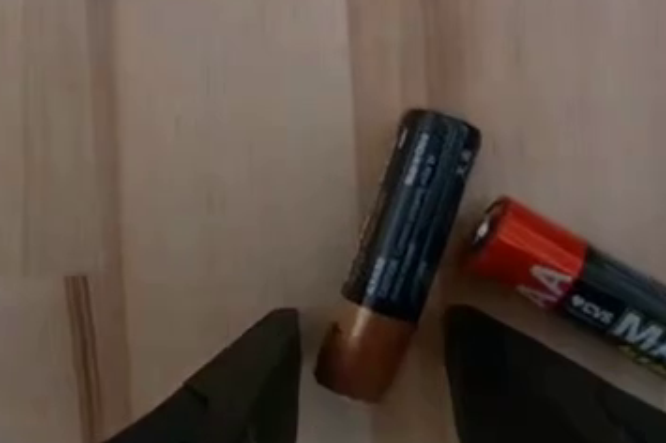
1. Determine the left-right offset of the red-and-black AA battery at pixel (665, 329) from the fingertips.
45 mm to the right
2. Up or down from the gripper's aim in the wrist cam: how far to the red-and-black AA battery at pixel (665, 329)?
7 mm up
